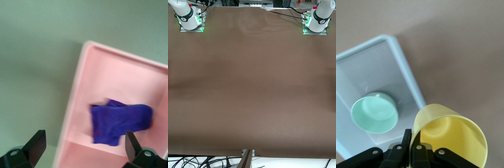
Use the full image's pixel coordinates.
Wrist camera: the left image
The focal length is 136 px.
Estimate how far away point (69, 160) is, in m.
0.37
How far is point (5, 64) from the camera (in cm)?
36.5
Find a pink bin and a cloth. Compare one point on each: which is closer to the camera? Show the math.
Pink bin: pixel (75, 102), depth ~ 29.3 cm
Cloth: pixel (121, 120), depth ~ 37.9 cm
Depths: 29.3 < 37.9
Answer: pink bin
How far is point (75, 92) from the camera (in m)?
0.28
